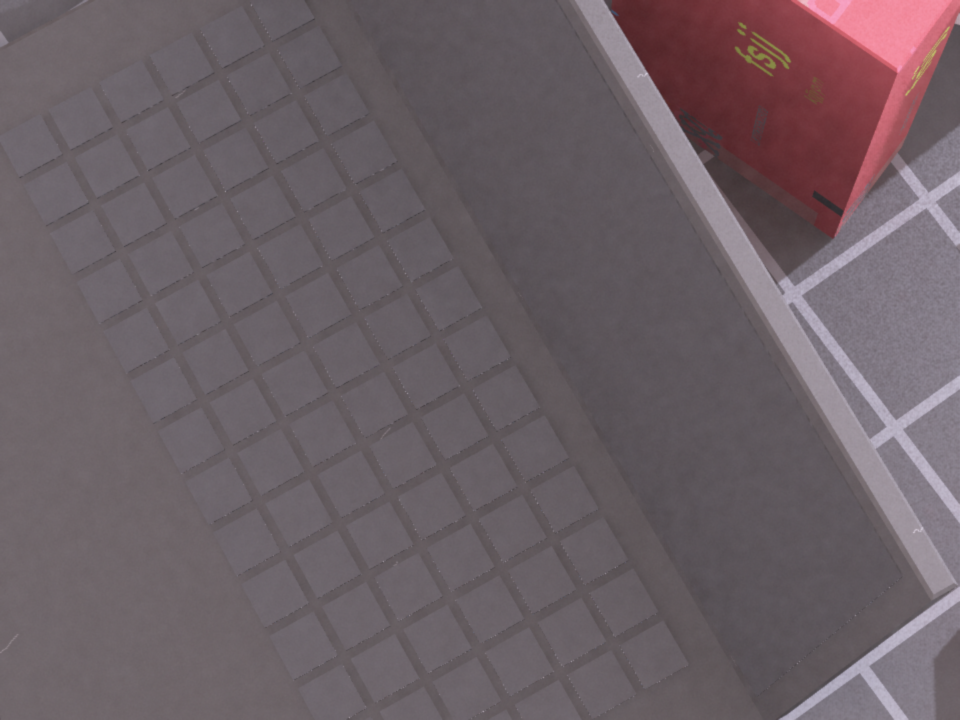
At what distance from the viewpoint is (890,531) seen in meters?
0.662

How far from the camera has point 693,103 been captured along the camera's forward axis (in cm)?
86.1

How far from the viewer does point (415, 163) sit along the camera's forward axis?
0.886m

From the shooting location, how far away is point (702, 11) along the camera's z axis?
780mm

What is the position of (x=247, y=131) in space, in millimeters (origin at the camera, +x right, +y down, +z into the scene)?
(-77, -75, 889)

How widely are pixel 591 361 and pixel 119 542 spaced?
0.164 meters

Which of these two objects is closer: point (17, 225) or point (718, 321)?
point (718, 321)

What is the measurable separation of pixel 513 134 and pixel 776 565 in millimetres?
149

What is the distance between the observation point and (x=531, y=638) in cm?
85.0

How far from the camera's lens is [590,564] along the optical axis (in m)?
0.854

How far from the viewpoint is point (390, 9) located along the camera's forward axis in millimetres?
850

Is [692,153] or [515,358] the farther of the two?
[515,358]

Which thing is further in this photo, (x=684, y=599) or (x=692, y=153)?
(x=684, y=599)

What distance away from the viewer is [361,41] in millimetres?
895

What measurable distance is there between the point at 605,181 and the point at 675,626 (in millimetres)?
178

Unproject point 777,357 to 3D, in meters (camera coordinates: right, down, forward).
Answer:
(0.075, -0.001, 0.677)

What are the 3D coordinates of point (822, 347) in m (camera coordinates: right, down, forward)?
(0.112, -0.004, 0.881)

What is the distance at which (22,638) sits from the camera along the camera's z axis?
855 mm

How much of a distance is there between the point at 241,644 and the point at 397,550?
5.8 centimetres

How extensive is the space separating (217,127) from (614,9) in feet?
0.473

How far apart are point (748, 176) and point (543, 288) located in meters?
0.093
